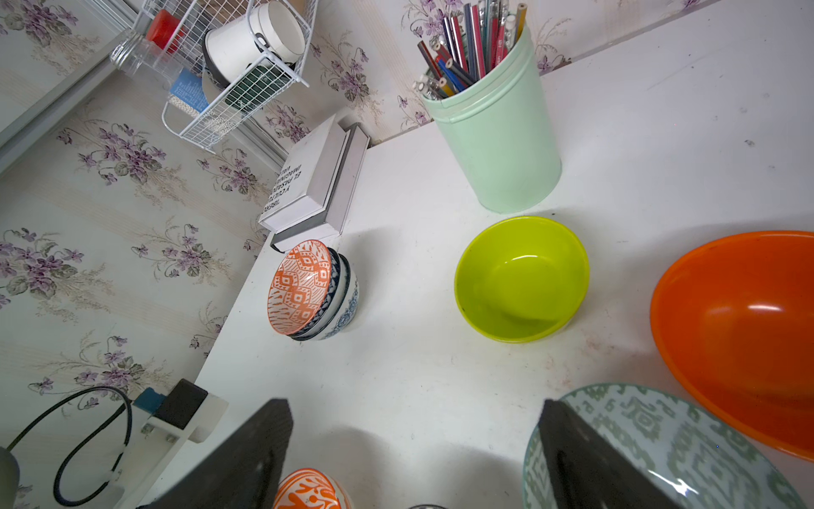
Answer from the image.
lateral correction for the grey-green patterned bowl at [687, 445] ... Right.
gripper line to the grey-green patterned bowl at [687, 445], vertical (wrist cam) ... Down: 3 inches.
